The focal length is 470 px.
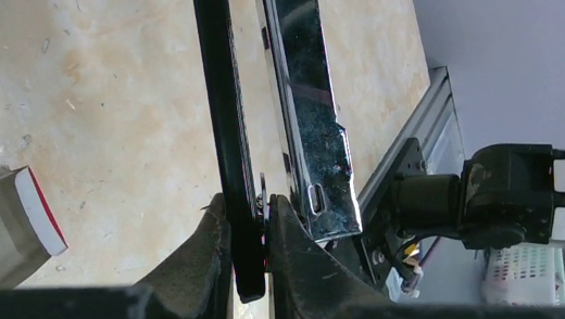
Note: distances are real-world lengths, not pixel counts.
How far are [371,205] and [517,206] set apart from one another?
126 mm

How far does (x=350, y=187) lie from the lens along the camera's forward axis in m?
0.133

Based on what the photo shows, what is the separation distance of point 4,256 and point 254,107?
0.172 metres

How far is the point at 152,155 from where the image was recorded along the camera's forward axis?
24.2cm

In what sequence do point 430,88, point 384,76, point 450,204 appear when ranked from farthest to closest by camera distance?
1. point 430,88
2. point 384,76
3. point 450,204

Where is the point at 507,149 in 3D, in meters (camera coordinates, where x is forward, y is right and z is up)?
(0.430, 0.201, 0.009)

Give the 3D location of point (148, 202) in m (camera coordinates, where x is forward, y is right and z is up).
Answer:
(0.238, -0.069, -0.022)

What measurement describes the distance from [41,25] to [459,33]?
2.096ft

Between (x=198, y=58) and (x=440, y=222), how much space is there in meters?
0.301

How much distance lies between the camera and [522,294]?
2.511ft

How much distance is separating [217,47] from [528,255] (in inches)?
33.16

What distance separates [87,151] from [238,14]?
0.138 m

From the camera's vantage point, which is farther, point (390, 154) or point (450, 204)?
point (390, 154)

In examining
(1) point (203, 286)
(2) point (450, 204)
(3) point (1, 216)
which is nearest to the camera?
(1) point (203, 286)

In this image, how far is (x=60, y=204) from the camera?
0.198m

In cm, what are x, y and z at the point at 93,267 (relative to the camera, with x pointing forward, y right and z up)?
(21.1, -8.6, -4.9)

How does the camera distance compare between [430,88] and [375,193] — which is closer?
[375,193]

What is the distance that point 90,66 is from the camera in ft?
0.698

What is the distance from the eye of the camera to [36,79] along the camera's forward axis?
0.190 m

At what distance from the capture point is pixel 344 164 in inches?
5.18

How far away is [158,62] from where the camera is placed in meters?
0.248

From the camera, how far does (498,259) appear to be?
84.3cm
